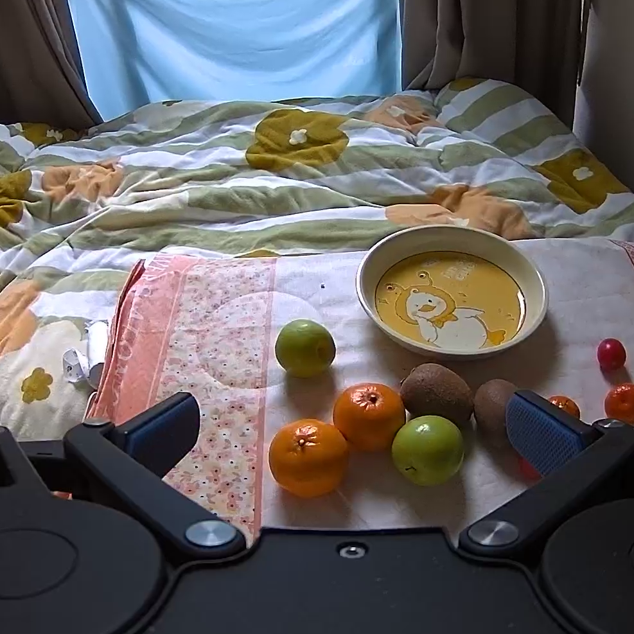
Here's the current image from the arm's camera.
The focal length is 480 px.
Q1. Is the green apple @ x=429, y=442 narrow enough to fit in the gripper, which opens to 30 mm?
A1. No.

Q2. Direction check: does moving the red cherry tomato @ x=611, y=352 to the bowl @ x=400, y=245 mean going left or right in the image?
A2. Left.

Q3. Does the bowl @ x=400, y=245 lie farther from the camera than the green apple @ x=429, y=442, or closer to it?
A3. Farther.

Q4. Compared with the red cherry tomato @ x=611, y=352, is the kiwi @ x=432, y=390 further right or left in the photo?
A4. Left.

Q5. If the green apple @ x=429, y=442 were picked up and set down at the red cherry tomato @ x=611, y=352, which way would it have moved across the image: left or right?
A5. Right.

